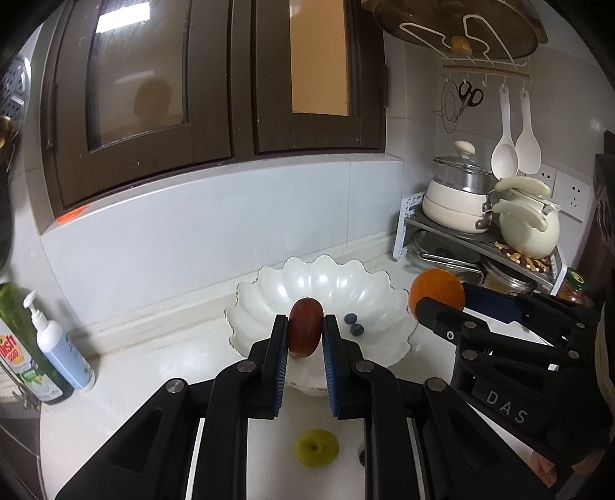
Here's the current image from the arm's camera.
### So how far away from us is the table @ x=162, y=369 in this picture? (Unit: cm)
30.3cm

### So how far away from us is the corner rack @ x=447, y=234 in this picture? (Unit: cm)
42.4cm

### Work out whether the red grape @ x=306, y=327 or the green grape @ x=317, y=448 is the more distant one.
The green grape

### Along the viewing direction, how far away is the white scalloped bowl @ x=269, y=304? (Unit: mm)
416mm

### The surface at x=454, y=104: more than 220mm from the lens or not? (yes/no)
Yes

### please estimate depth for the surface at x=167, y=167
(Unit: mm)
331mm

